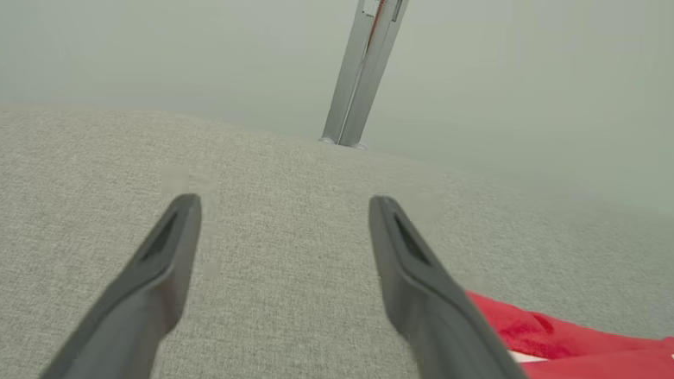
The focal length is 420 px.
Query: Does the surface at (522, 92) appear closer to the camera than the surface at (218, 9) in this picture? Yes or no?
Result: no
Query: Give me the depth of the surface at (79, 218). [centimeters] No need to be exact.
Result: The depth is 26 cm.
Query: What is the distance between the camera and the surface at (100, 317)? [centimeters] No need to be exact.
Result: 6 cm.
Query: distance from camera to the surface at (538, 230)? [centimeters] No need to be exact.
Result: It's 41 cm away.
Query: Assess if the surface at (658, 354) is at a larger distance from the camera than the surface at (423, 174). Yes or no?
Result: no
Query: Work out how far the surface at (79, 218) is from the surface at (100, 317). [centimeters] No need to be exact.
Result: I get 23 cm.
